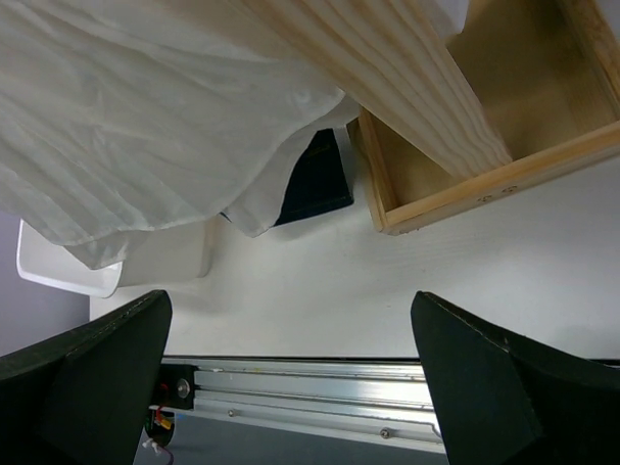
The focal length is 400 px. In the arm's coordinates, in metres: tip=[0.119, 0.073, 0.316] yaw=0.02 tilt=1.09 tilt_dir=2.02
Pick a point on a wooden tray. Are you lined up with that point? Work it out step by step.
Wooden tray: at (539, 60)
Where the gripper would land if it went straight down: (484, 283)
Gap right in the picture ≈ 0.056 m
Gap up in the picture ≈ 0.213 m
Picture right, in the arm's axes = (cos(yaw), sin(yaw)) = (cos(0.02), sin(0.02)) = (1.000, 0.020)
Picture up, in the arm's axes = (-sin(yaw), cos(yaw)) = (-0.020, 1.000)
Move = gap right × picture right + gap up × picture up = 0.056 × (1.000, 0.020) + 0.213 × (-0.020, 1.000) = (0.052, 0.214) m
Goal = tip + move = (0.119, 0.073) + (0.052, 0.214) = (0.171, 0.287) m
Distance to move = √(0.052² + 0.214²) = 0.220 m
Lined up (within 0.02 m)? 0.220 ≥ 0.02, so no
